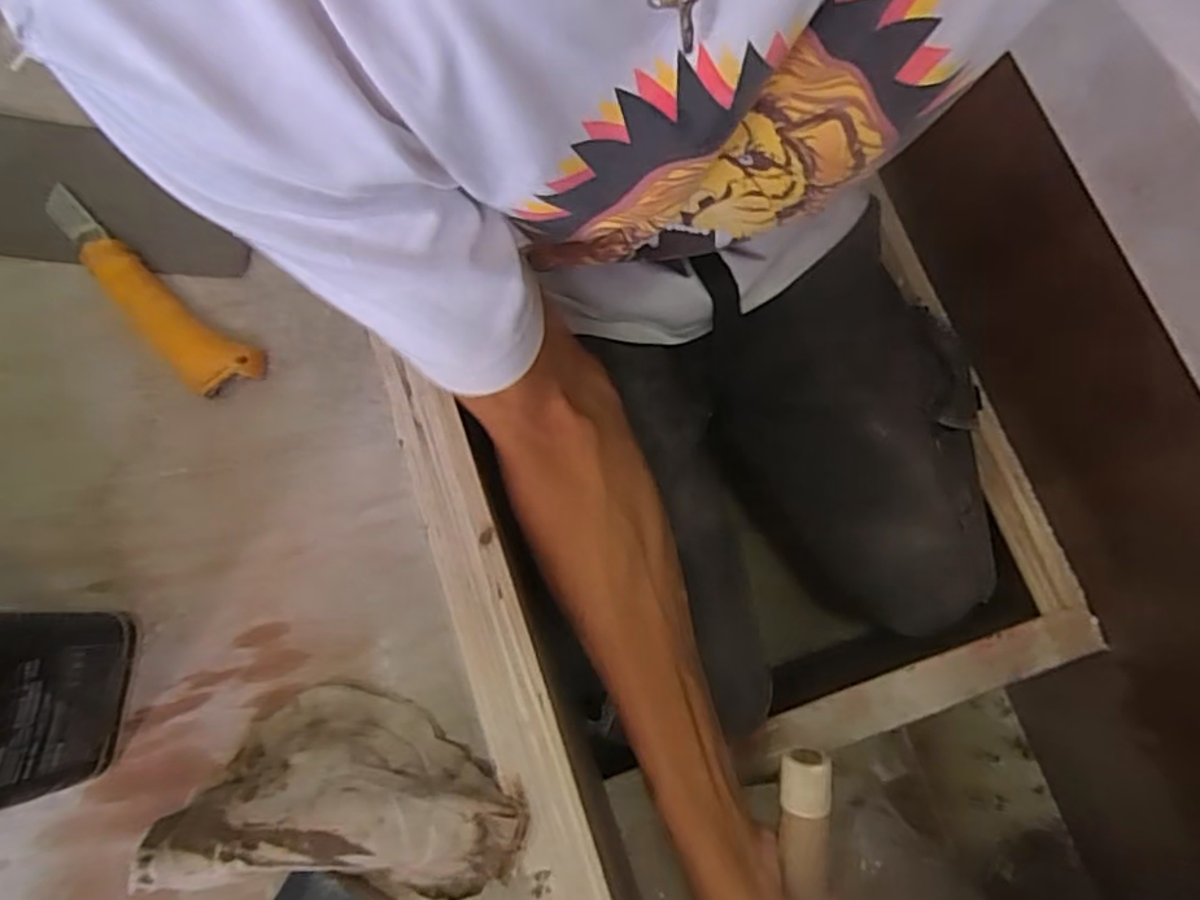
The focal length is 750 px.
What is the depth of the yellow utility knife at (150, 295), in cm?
45.3
